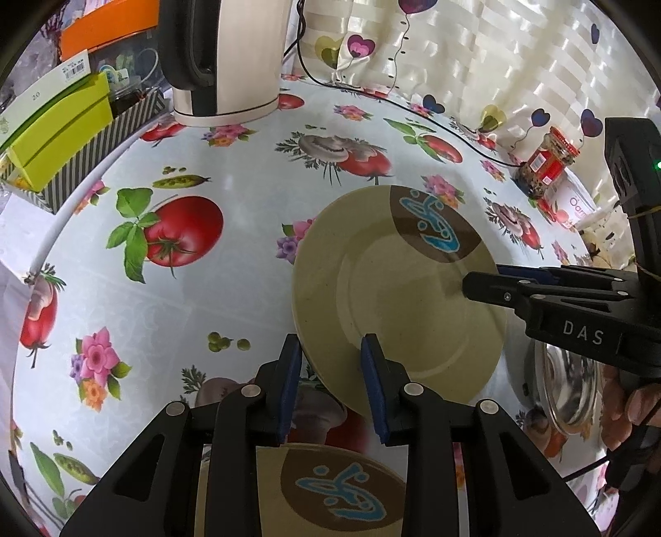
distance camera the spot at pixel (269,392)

Estimated at 3.0 inches.

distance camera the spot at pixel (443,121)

Estimated at 14.7 inches.

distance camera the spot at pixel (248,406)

Estimated at 2.7 inches.

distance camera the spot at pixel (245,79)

Estimated at 7.9 inches.

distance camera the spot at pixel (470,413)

Estimated at 2.6 inches.

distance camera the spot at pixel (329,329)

Estimated at 4.9 inches.

